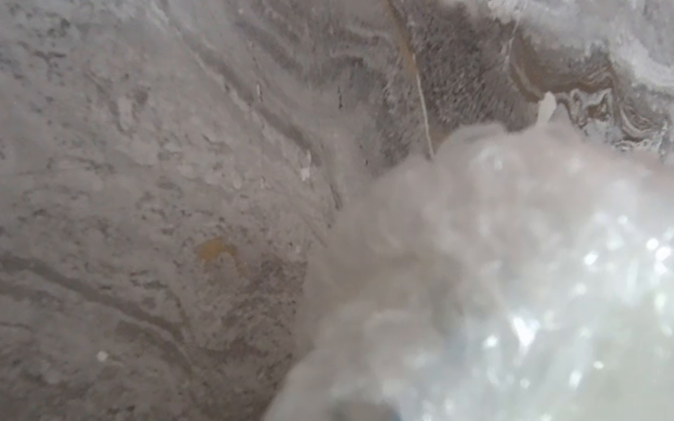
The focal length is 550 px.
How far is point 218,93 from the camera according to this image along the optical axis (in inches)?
4.59

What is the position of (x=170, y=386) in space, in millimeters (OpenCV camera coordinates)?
(-34, 34, 108)

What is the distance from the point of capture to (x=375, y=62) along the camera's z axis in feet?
0.454

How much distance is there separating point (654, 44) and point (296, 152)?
155mm

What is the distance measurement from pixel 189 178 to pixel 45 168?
0.026 metres

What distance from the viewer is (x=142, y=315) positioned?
106mm

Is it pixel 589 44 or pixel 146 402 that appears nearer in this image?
pixel 146 402

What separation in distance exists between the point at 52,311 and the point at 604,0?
0.187m

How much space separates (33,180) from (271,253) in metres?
0.047

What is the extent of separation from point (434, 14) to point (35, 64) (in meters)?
0.096

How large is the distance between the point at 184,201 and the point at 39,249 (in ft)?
0.090

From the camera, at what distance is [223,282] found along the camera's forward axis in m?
0.115

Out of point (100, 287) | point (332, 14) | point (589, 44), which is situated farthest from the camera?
point (589, 44)

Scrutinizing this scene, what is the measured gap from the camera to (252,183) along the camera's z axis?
12.0 centimetres

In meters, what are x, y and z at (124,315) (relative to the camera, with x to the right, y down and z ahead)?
(-0.041, 0.019, 0.104)

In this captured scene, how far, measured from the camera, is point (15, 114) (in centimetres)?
9.7

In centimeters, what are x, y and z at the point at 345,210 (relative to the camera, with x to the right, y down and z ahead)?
(0.2, 0.1, 13.1)

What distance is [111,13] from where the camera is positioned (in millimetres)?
106

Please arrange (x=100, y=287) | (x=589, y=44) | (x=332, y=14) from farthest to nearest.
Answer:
(x=589, y=44) > (x=332, y=14) > (x=100, y=287)

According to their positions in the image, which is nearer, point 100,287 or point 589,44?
point 100,287

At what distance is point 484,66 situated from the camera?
0.159m

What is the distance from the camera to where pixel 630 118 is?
7.79 inches
